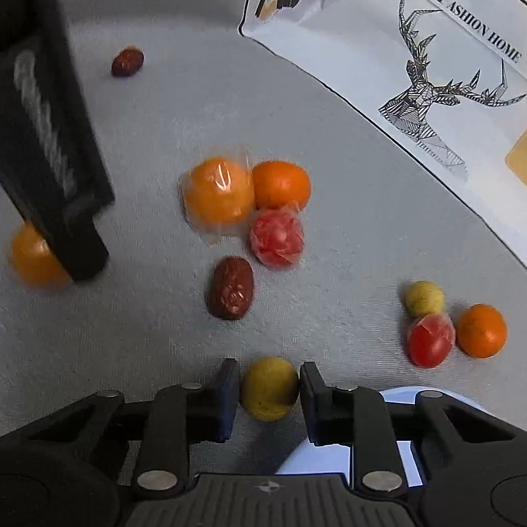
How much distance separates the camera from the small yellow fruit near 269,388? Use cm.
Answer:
13.8cm
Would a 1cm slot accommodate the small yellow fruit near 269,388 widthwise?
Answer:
nope
